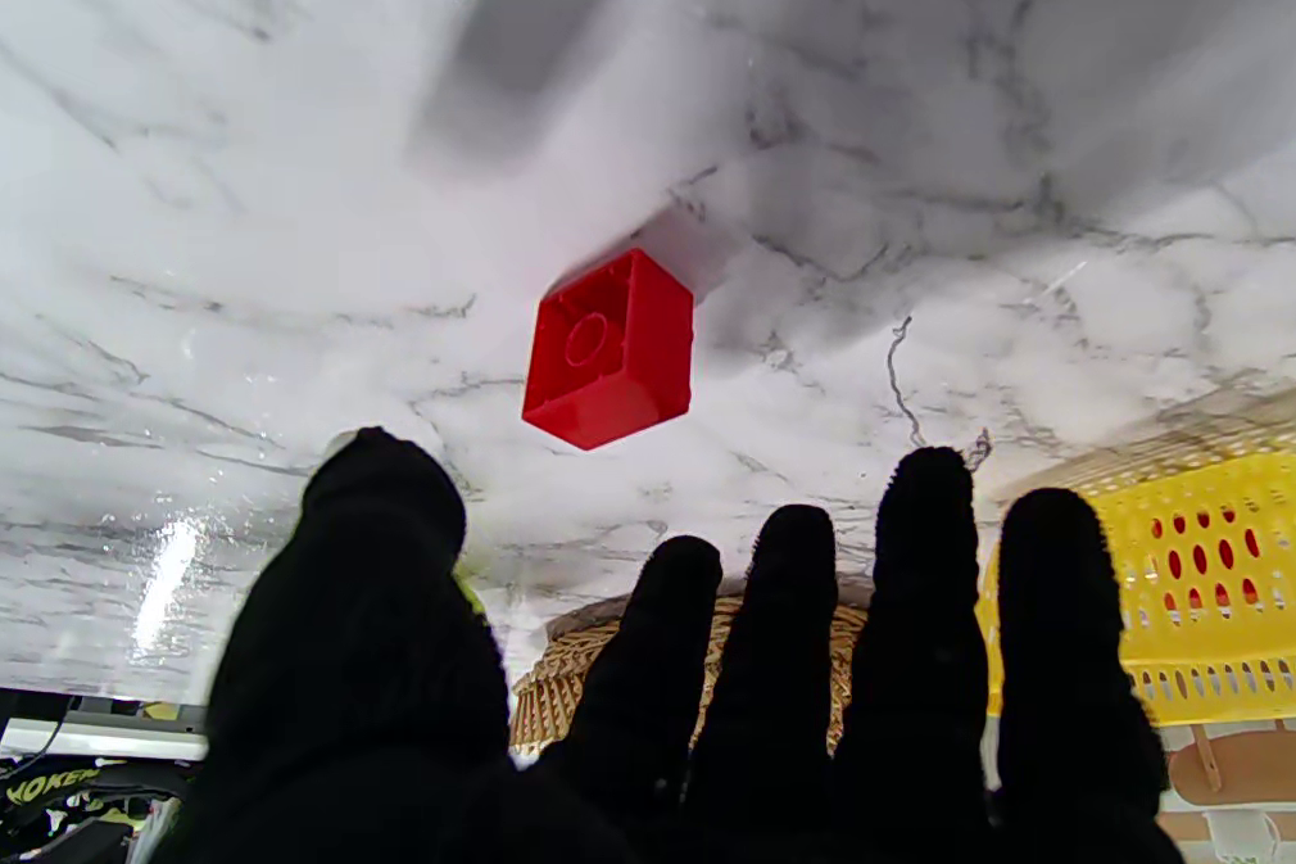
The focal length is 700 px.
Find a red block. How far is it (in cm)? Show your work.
Pixel: (610, 372)
Edge pixels: (604, 443), (611, 261)
Span in the image = √((611 − 604)² + (443 − 261)²) = 182 px
True span ≈ 3.9 cm
Depth = focal length × true span ÷ span in the image = 700 × 3.9 ÷ 182 = 15.0 cm
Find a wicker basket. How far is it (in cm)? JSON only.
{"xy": [552, 684], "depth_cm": 42.2}
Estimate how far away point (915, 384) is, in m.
0.195
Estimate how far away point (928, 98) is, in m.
0.116
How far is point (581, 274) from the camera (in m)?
0.155
